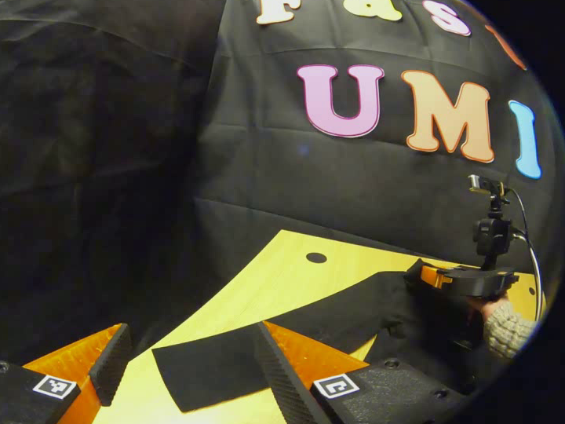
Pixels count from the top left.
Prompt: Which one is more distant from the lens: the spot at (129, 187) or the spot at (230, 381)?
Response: the spot at (129, 187)

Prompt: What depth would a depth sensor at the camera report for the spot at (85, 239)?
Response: 39.4 cm

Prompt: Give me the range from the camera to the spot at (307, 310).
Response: 38.9 cm

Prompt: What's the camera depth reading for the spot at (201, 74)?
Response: 79.3 cm

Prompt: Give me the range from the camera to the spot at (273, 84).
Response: 85.3 cm

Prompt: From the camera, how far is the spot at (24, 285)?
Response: 24.2 cm

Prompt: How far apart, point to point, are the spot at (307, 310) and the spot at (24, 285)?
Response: 51.1 cm

